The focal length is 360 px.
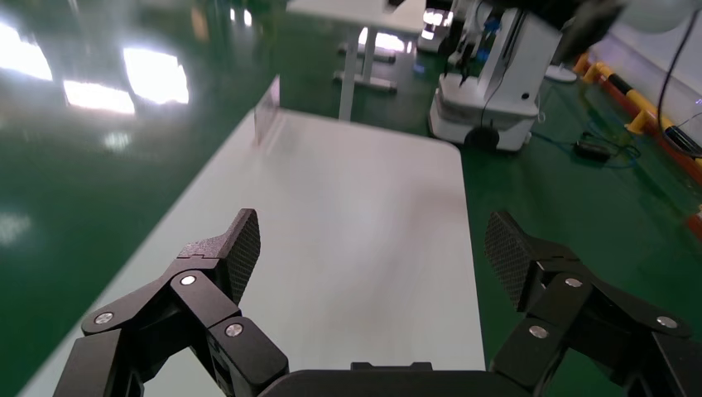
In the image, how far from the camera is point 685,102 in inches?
69.43

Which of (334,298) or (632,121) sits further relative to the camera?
(632,121)

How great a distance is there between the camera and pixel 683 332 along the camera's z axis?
90 mm

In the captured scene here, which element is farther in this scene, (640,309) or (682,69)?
(682,69)

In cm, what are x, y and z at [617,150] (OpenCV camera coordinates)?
(147.2, -28.9, 197.4)

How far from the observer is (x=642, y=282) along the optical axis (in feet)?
4.24

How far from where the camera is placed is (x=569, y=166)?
178.0cm

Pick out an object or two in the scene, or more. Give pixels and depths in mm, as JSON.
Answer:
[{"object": "bare table", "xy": [364, 223], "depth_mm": 653}]

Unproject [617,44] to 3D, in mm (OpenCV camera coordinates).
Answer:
(1664, -995, 2231)

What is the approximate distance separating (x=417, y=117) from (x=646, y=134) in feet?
4.41

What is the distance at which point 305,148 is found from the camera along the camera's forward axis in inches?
30.75

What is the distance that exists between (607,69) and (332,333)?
2.63 metres

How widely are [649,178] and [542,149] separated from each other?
0.56 m

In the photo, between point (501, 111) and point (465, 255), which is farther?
point (501, 111)

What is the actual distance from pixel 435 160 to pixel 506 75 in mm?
899

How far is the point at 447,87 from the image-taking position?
1627 mm

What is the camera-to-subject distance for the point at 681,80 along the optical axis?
1.80 m

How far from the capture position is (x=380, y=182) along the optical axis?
2.453 ft
